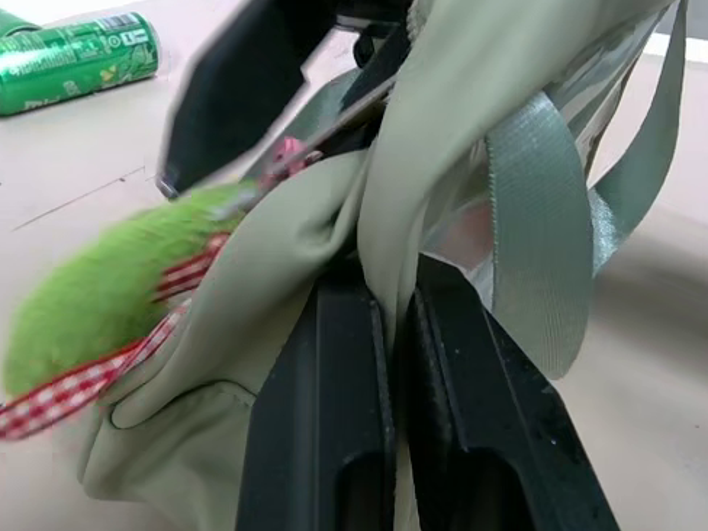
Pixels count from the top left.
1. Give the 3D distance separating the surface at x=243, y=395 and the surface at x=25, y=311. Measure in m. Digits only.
0.051
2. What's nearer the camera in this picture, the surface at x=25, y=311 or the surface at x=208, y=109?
surface at x=25, y=311
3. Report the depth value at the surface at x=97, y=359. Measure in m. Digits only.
0.109
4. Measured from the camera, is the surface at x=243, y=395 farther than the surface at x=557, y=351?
Nope
